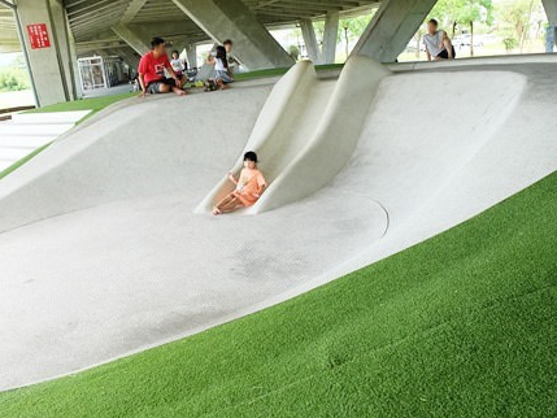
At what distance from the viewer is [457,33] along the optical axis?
62130 millimetres

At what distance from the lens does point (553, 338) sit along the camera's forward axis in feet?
8.41

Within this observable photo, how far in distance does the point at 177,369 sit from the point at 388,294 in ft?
4.62

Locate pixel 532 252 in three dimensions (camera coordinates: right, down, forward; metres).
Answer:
(1.50, 0.26, 3.49)

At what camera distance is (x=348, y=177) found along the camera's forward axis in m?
9.20

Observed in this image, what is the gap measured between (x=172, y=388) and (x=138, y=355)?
1023 millimetres

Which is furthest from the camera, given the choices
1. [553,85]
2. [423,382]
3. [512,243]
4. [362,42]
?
[362,42]

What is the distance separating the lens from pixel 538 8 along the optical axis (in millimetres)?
57053

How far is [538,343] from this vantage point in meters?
2.54

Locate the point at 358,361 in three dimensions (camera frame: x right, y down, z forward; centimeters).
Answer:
(38, 73, 273)

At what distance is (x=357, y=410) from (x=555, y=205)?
2664 millimetres

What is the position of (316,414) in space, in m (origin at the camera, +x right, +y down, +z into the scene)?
(0.16, 0.87, 2.41)

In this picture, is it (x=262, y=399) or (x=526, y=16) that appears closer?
(x=262, y=399)

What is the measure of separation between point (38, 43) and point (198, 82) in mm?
6748

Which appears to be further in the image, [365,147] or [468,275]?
[365,147]

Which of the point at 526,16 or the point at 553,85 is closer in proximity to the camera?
the point at 553,85

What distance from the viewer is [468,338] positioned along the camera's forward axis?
8.82 feet

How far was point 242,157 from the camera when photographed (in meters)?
10.3

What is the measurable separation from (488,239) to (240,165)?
19.0ft

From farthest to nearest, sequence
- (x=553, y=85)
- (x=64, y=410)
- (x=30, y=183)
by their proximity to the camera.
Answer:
(x=30, y=183) > (x=553, y=85) > (x=64, y=410)

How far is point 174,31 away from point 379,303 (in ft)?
121

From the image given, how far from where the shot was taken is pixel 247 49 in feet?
59.2

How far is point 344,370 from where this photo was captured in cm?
268
